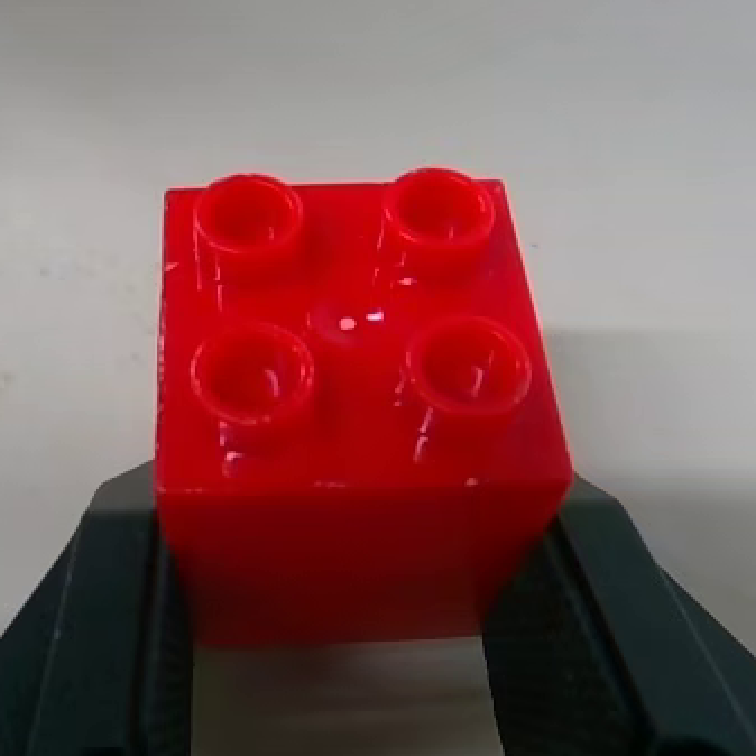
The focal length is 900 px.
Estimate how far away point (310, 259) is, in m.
0.078
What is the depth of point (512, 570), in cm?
7.7
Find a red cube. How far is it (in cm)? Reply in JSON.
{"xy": [362, 461], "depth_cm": 6.8}
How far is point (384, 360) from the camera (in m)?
0.073
